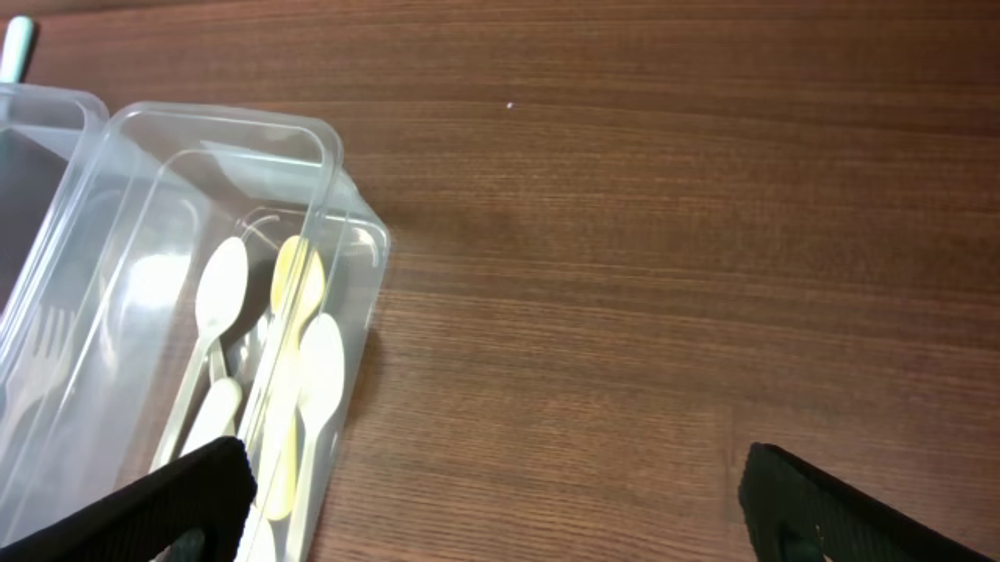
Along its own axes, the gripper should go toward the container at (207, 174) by seventeen centimetres to the left and zero centimetres up.
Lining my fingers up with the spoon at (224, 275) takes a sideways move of seventeen centimetres to the left.
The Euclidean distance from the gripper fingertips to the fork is twenty-eight centimetres.
